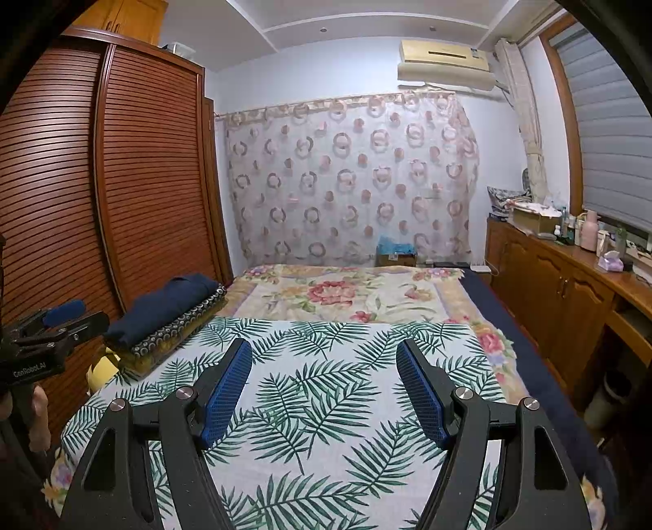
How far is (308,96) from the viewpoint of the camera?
68.79 inches

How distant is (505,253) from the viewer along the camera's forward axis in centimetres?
157.8

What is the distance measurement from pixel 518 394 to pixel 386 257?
1.528 metres

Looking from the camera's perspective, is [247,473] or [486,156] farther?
[486,156]

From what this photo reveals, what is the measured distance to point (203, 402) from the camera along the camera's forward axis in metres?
0.074

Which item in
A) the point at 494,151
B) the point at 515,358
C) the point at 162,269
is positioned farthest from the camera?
the point at 494,151

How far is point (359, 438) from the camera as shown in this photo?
0.858 feet

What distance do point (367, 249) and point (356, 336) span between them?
1.742 meters

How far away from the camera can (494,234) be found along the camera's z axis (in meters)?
1.743

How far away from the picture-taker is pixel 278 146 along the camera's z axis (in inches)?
76.73

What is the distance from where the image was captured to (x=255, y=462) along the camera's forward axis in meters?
0.233

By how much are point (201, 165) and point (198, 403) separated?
4.699ft

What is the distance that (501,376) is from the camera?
558 mm

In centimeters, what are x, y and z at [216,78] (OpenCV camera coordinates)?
(-105.5, -194.9, 174.1)

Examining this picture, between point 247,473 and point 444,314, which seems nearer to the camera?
point 247,473

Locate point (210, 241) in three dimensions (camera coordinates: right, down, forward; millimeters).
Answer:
(-644, -208, 1334)

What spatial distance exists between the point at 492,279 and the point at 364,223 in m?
1.203
